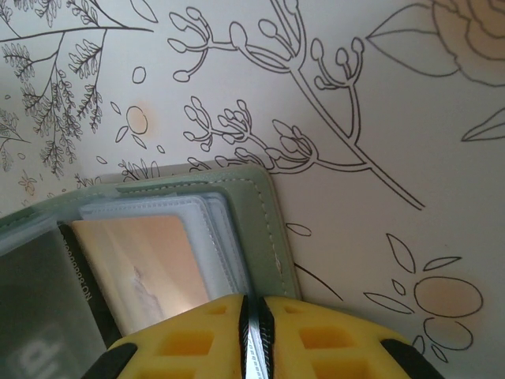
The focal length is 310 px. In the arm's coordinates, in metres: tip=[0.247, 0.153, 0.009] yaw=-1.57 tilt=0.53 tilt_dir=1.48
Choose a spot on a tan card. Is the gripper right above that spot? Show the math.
Tan card: at (143, 269)
Where the gripper would land: (258, 306)
Offset right in the picture ≈ -0.044 m
Offset up in the picture ≈ 0.001 m
Picture right, in the arm's axes = (cos(yaw), sin(yaw)) = (cos(-1.57), sin(-1.57)) = (0.001, -1.000)
Picture up, in the arm's axes = (-sin(yaw), cos(yaw)) = (1.000, 0.001)
Move = offset right × picture right + offset up × picture up = -0.044 × (0.001, -1.000) + 0.001 × (1.000, 0.001) = (0.001, 0.044) m
Target = tip + move = (0.247, 0.153) + (0.001, 0.044) = (0.248, 0.197) m
Distance to move = √(0.001² + 0.044²) = 0.044 m
Lined up (within 0.02 m)? 0.044 ≥ 0.02, so no
